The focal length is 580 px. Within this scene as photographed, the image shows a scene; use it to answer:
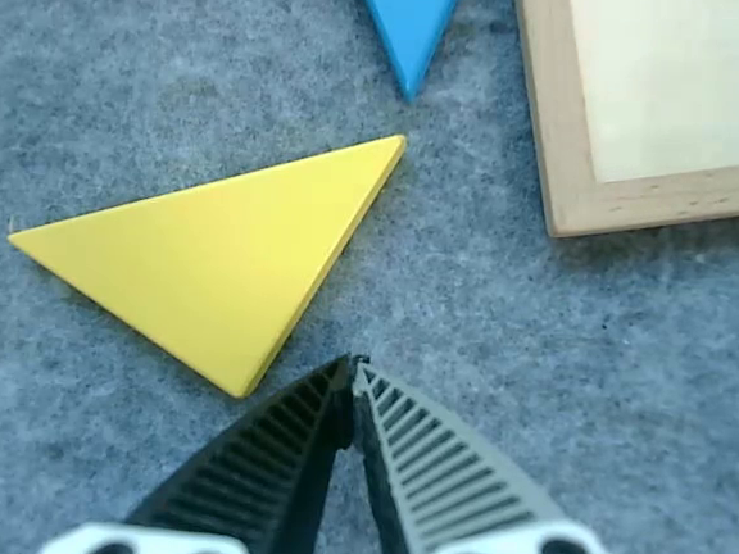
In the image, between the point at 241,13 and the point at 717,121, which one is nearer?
the point at 717,121

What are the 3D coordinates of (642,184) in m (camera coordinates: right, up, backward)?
(0.054, 0.019, -0.116)

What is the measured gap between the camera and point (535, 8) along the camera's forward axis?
0.122m

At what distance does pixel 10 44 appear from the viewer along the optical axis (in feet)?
0.471

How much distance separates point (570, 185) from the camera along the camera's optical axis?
11.8cm

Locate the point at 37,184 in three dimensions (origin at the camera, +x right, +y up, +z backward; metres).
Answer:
(-0.079, 0.022, -0.140)

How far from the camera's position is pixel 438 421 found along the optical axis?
0.099 metres

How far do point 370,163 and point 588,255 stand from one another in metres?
0.051

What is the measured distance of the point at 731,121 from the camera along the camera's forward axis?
11.6cm

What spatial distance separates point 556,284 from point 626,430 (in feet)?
0.111

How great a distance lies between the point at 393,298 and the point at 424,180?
27 mm

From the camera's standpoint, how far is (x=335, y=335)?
0.425 ft

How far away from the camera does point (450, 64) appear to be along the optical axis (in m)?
0.131

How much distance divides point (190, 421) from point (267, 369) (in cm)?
2.1

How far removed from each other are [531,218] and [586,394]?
1.55 inches

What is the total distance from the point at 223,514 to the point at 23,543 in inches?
3.31

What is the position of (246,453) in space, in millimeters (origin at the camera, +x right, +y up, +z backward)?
(-20, -28, -93)

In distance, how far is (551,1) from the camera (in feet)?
0.399

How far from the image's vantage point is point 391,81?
132mm

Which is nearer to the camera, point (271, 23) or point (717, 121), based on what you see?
point (717, 121)
